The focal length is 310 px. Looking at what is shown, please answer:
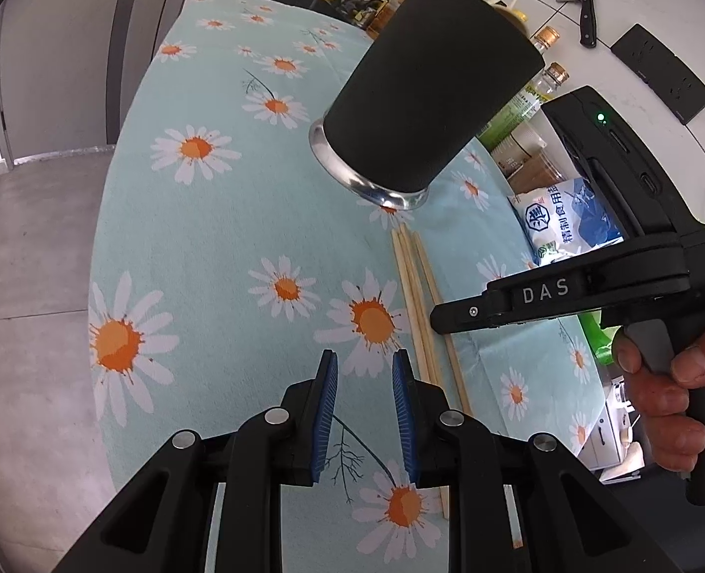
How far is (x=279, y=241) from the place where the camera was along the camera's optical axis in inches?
6.74

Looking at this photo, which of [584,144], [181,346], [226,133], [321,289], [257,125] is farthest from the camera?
[257,125]

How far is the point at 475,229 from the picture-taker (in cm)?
28.8

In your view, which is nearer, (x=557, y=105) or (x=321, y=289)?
(x=557, y=105)

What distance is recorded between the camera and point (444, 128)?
18.0 centimetres

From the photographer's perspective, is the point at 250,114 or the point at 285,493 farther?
the point at 250,114

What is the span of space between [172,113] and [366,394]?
9.26 inches

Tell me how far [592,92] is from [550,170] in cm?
31.7

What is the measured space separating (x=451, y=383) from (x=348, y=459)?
8.6 cm

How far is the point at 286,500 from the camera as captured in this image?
10.8cm

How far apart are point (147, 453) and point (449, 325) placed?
173 mm

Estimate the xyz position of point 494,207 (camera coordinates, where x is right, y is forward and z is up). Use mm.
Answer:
(174, 342, 98)

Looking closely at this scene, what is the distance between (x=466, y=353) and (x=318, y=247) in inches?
4.84

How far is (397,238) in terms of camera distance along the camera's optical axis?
0.723 feet

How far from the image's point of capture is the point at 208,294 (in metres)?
0.137

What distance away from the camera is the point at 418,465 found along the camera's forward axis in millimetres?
66

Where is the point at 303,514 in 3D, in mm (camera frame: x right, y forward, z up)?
(-23, 108, -100)

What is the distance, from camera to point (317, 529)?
10.6 centimetres

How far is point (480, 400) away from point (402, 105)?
0.202 m

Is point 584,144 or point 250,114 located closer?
point 584,144

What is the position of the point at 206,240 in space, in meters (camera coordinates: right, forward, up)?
(-0.078, 0.149, 0.024)

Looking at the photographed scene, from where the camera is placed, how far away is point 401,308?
19.1 cm

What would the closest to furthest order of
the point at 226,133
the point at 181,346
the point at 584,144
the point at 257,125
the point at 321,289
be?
1. the point at 584,144
2. the point at 181,346
3. the point at 321,289
4. the point at 226,133
5. the point at 257,125
